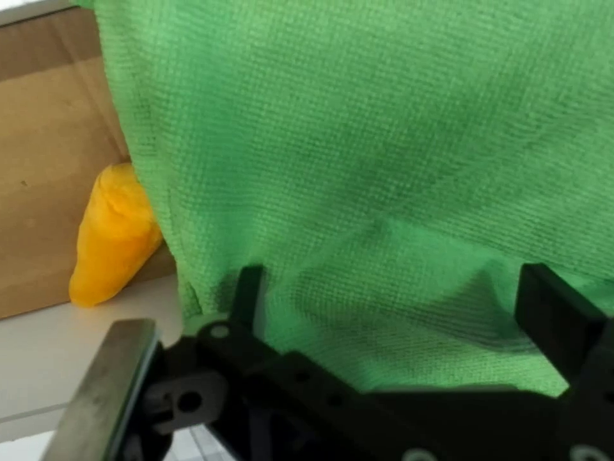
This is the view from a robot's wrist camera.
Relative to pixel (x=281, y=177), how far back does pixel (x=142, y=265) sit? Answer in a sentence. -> With pixel (x=281, y=177) set to zero depth, pixel (x=142, y=265) sits at 122 mm.
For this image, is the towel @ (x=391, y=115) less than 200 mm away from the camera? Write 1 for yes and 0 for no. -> 1
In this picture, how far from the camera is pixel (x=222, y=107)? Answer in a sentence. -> From where the picture was taken, pixel (x=222, y=107) is about 137 mm away.
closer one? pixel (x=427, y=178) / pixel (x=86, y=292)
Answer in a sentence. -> Looking at pixel (x=427, y=178) and pixel (x=86, y=292), what sits nearer the lens is pixel (x=427, y=178).
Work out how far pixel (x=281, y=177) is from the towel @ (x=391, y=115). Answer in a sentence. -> Measured point to point, pixel (x=281, y=177) and the towel @ (x=391, y=115) are 39 mm apart.
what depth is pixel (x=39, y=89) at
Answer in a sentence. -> Seen from the camera, pixel (x=39, y=89) lies at a depth of 231 mm.
